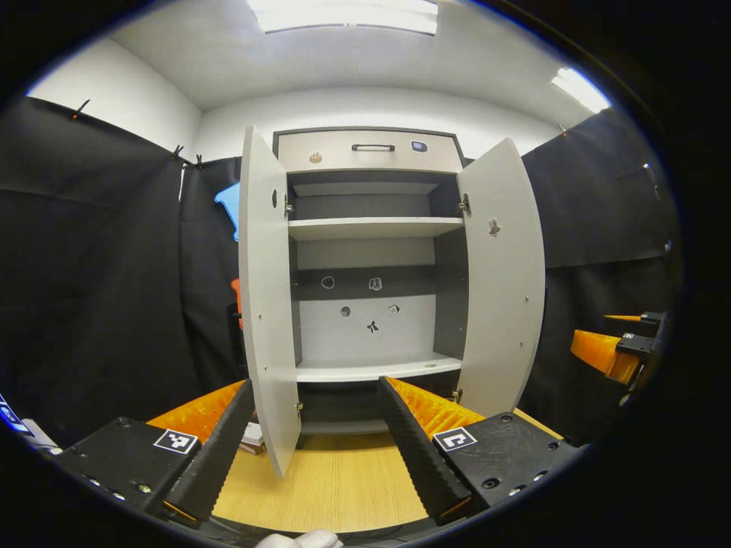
camera depth of the spot at (464, 233):
21.4 inches
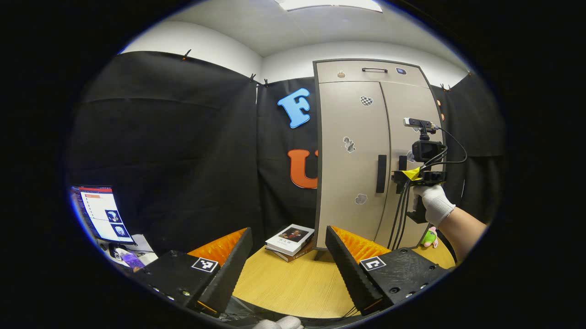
camera depth of the spot at (290, 188):
43.2 inches
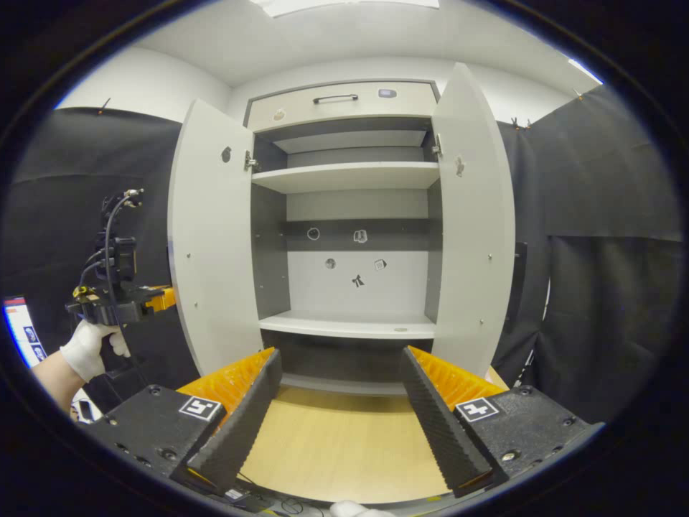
camera depth of the spot at (194, 166):
13.1 inches
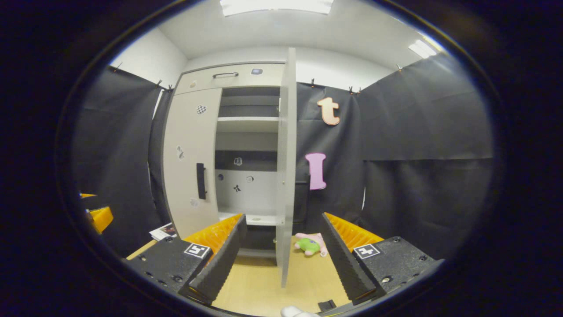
camera depth of the spot at (273, 208):
32.4 inches
